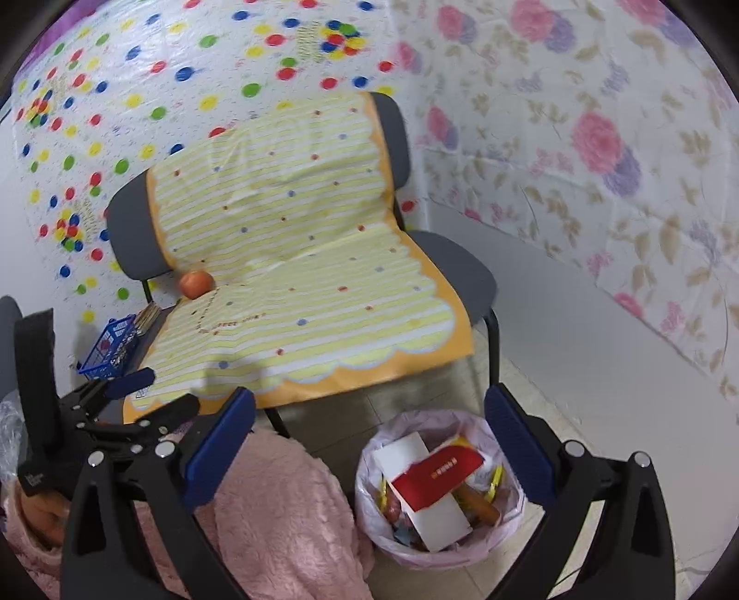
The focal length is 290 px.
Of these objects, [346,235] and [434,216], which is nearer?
[346,235]

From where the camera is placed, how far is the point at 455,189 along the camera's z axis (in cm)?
77.1

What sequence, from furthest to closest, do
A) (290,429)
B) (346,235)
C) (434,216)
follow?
(434,216), (290,429), (346,235)

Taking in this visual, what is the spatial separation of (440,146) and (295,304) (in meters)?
0.645

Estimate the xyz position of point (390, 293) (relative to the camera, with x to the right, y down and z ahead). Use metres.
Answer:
(0.033, -0.027, 0.436)

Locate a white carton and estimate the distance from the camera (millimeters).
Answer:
[434,508], 365 millimeters

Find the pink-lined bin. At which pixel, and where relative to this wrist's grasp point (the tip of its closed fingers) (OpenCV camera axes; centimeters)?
(441,485), offset (11.5, 23.9, 25.2)

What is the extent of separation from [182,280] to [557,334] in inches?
36.44

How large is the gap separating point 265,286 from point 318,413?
1.560 feet

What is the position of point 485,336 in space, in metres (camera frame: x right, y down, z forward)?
(0.406, 0.086, 0.930)

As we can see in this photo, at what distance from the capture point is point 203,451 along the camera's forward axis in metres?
0.065

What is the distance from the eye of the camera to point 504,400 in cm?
9.1

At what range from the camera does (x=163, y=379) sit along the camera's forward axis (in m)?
0.370

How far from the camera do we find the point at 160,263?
1.901ft

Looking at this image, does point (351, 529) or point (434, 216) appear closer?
point (351, 529)

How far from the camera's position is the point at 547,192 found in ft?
1.534

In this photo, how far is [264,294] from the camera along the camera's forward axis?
49.7 cm

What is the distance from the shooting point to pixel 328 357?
363mm

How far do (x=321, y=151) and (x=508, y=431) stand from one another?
24.75 inches
